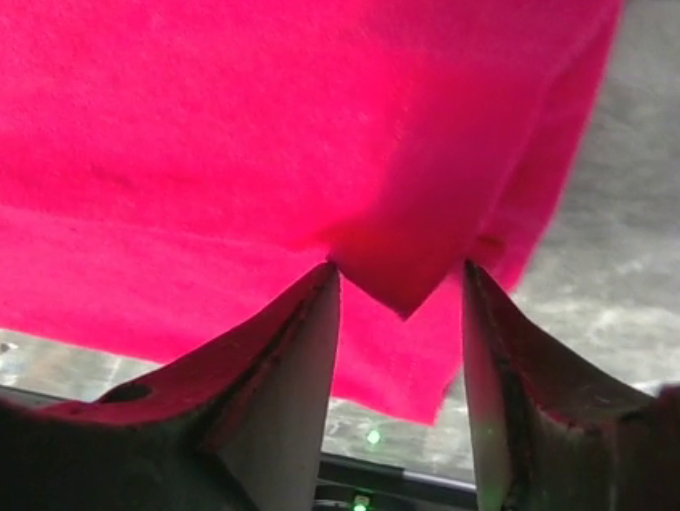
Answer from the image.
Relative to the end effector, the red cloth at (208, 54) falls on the left.
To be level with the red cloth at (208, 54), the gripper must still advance 11 millimeters.
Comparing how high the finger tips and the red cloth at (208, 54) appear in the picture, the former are lower.
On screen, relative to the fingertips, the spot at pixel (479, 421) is lower.
